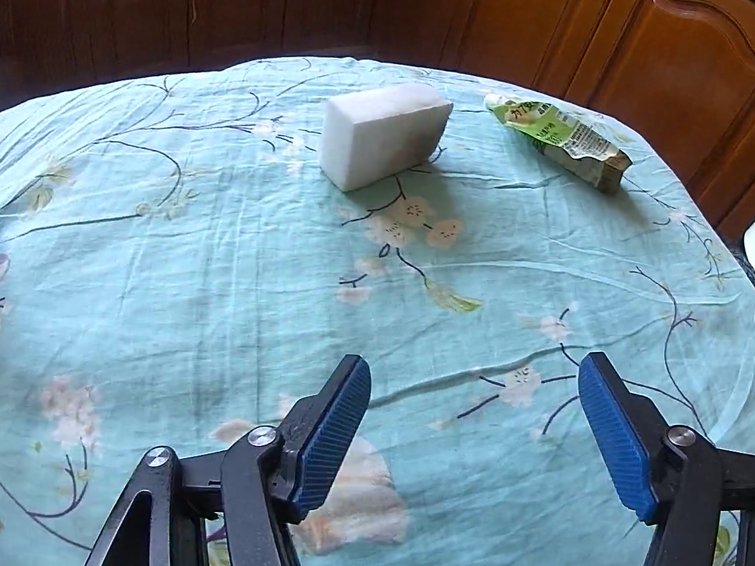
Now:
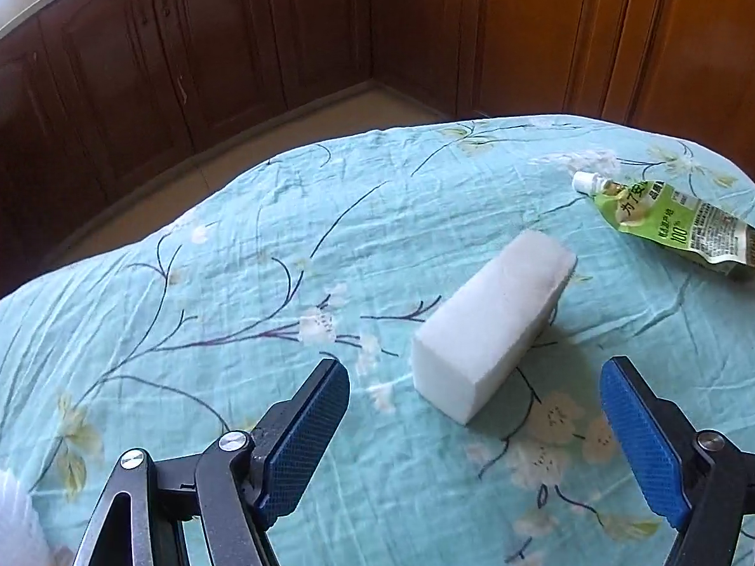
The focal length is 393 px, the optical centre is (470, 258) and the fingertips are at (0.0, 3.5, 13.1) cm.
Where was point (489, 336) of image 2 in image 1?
[371, 110]
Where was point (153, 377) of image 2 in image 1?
[136, 142]
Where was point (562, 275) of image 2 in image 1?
[437, 105]
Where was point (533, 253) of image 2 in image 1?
[422, 92]
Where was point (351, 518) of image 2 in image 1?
[240, 231]
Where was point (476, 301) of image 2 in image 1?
[370, 98]
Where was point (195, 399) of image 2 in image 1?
[163, 154]
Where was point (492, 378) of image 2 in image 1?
[368, 133]
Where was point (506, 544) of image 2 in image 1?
[345, 271]
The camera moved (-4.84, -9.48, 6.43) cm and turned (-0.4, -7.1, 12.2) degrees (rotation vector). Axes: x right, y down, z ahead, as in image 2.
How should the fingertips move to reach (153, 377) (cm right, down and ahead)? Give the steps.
Same point in image 1: (136, 142)
Lens distortion: too large to triangulate
Depth by eye ≈ 14.8 cm
Right of the camera ≈ -16.5 cm
Down from the camera ≈ 6.2 cm
From the fingertips = (right, down, depth) − fingertips = (-16.5, 6.2, 14.8) − (0.0, 3.5, 13.1) = (-16.5, 2.7, 1.7) cm
Between the fingers? no
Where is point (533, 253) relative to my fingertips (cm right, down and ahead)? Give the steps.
Same point in image 1: (422, 92)
Lens distortion: too large to triangulate
Depth by eye ≈ 16.0 cm
Right of the camera = (x − centre x) × depth ÷ focal length = (533 − 470) × 16.0 ÷ 393 = 2.6 cm
Down from the camera = (y − centre y) × depth ÷ focal length = (253 − 258) × 16.0 ÷ 393 = -0.2 cm
From the fingertips = (right, down, depth) − fingertips = (2.6, -0.2, 16.0) − (0.0, 3.5, 13.1) = (2.6, -3.7, 2.9) cm
Between the fingers? no
